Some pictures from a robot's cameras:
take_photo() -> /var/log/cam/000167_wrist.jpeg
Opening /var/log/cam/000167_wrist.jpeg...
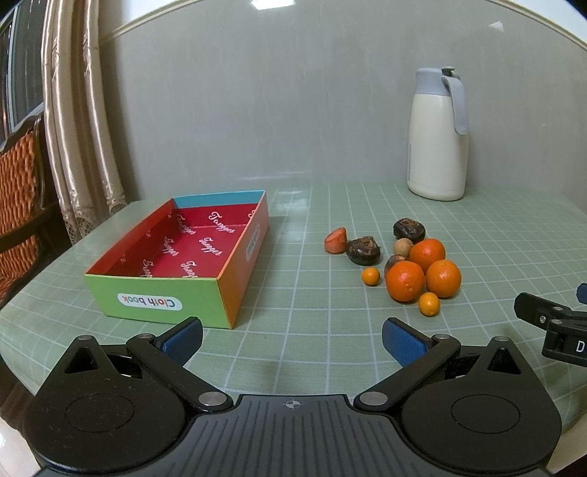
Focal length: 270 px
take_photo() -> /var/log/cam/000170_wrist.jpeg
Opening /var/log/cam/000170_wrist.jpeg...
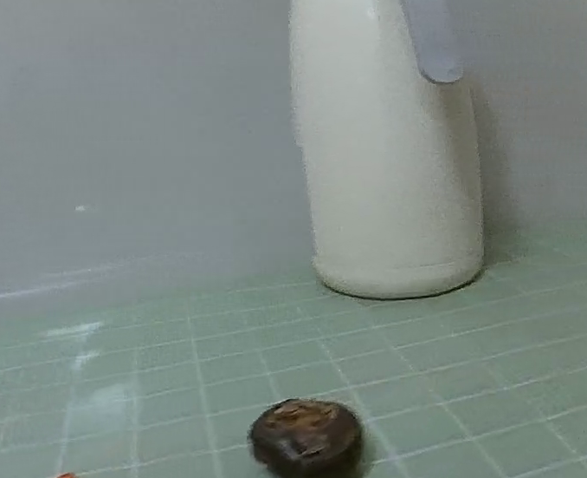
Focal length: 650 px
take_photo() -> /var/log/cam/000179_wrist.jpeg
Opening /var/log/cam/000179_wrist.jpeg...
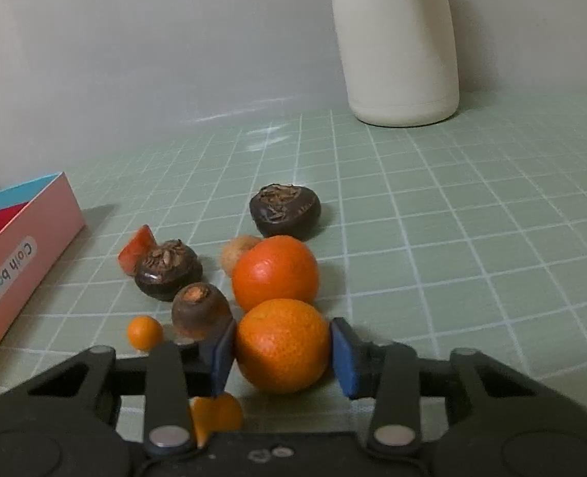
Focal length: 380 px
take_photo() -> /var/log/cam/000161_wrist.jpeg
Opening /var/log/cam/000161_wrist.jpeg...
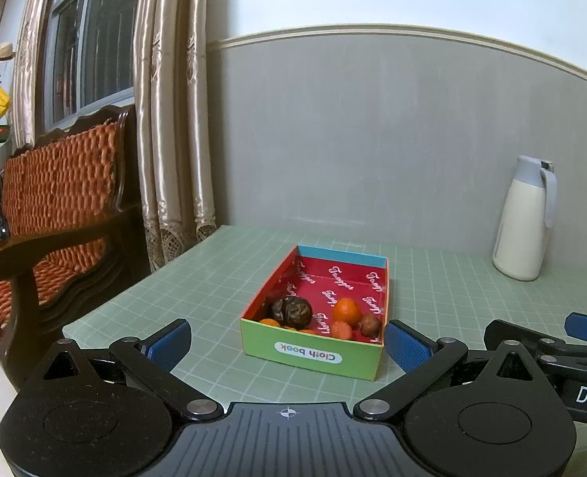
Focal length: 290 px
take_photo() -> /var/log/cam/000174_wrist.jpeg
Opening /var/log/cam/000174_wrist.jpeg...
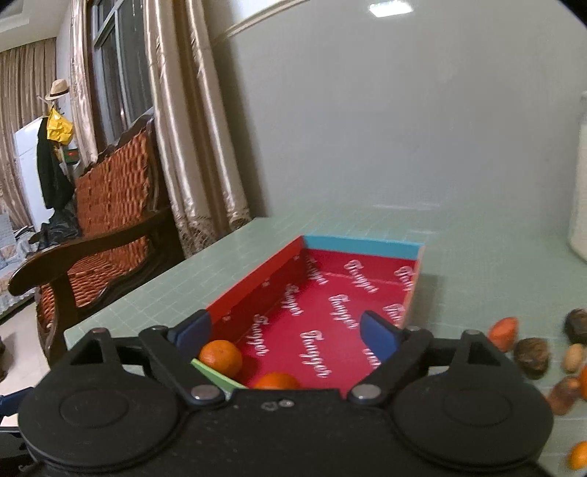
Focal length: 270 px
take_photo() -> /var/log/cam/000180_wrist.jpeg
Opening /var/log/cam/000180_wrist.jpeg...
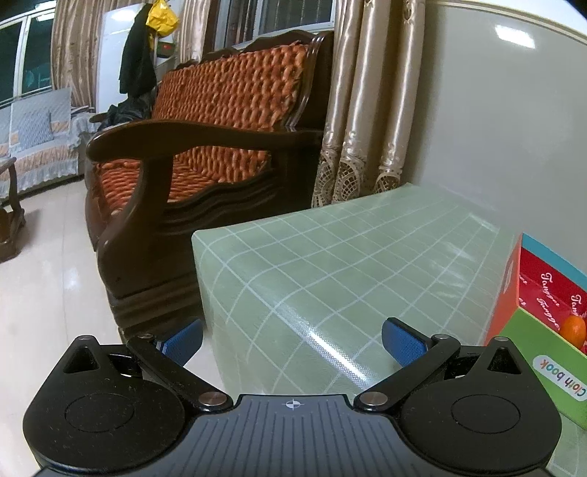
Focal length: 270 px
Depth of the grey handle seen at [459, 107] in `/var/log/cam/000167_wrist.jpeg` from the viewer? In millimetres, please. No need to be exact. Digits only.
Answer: 360
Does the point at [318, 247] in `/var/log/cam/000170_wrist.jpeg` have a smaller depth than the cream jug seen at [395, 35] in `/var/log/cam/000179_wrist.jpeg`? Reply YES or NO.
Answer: NO
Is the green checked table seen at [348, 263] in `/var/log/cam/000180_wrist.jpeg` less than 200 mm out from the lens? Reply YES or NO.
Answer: NO
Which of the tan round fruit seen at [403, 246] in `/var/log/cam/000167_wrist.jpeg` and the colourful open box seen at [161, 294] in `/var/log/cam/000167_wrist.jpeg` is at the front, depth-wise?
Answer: colourful open box
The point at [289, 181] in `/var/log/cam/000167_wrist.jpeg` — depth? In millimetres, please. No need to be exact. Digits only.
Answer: 662
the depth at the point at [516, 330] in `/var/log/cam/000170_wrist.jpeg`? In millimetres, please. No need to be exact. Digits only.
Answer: 375
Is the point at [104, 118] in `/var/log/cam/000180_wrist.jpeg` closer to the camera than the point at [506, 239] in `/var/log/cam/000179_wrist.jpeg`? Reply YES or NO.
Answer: NO
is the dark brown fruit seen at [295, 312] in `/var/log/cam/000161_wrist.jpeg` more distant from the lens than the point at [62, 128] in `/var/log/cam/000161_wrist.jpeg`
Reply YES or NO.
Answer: NO
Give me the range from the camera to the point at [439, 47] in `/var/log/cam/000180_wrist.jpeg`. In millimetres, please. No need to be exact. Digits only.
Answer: 479
